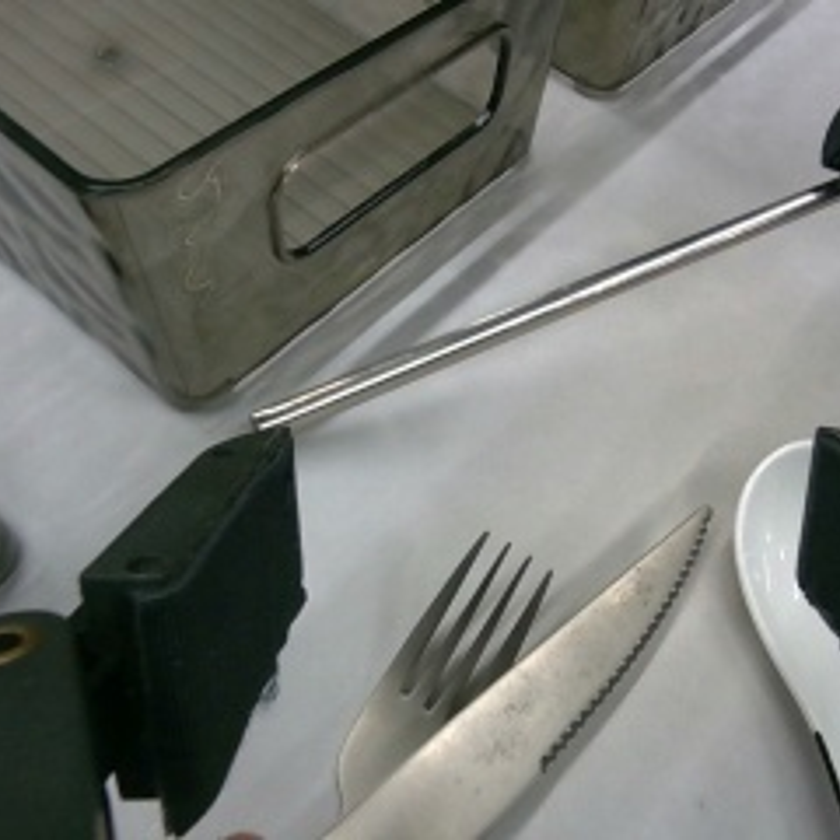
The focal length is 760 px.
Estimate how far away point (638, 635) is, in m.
0.16
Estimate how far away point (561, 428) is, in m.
0.21
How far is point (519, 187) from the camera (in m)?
0.25
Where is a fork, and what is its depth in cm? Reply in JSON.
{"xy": [425, 691], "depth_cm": 16.5}
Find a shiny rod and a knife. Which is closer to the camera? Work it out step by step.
Shiny rod: at (498, 327), depth ≈ 19.9 cm
Knife: at (456, 785), depth ≈ 14.5 cm
Depths: 14.5 < 19.9
Closer: knife
